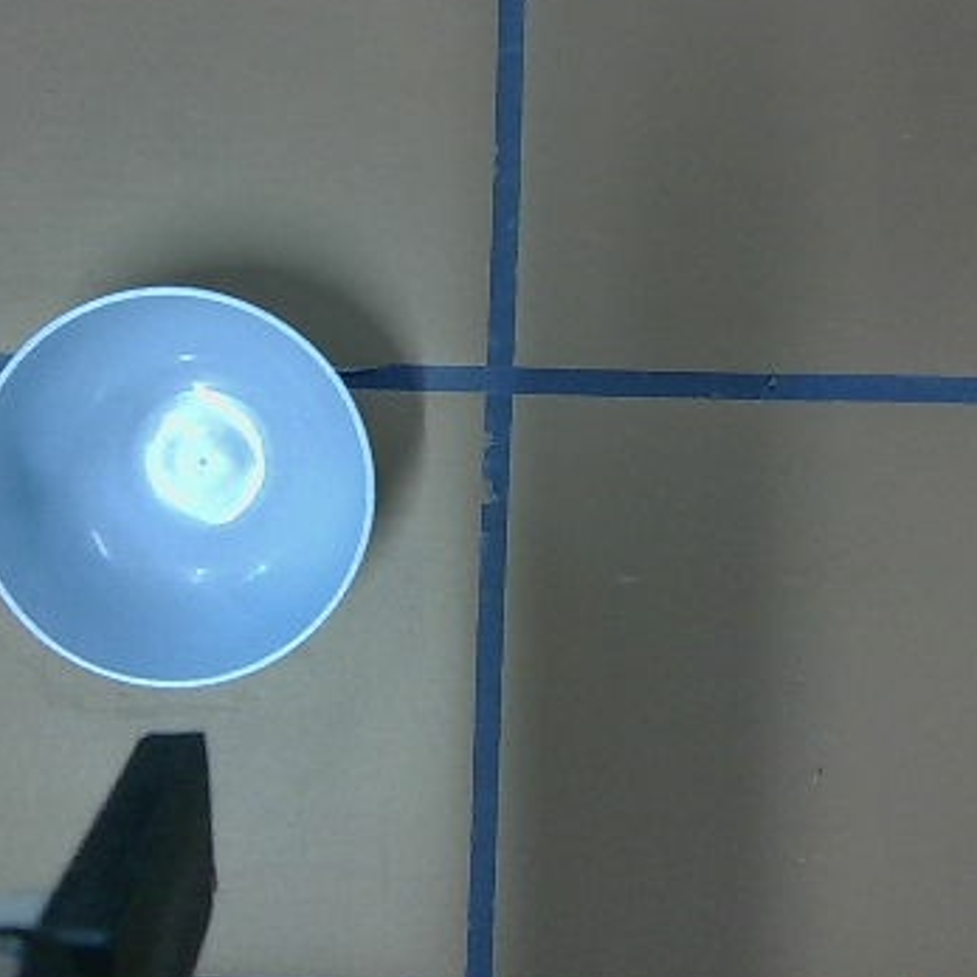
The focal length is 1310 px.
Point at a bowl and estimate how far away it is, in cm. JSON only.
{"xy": [173, 480], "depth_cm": 49.2}
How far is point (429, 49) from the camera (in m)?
0.484
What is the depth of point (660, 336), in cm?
49.1
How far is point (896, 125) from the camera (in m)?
0.483
